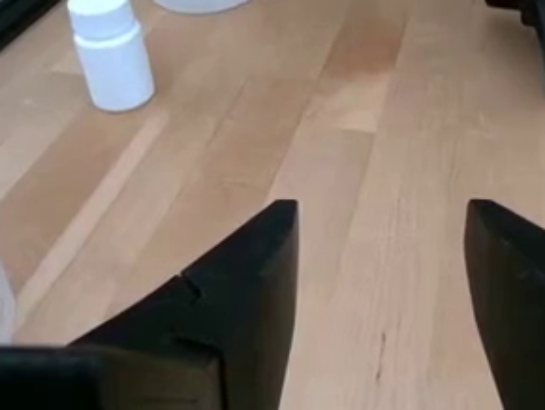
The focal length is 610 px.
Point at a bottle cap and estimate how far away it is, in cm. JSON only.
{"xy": [102, 10], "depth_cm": 34.3}
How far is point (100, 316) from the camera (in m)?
0.265
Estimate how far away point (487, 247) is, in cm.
9.1
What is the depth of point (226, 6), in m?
0.474
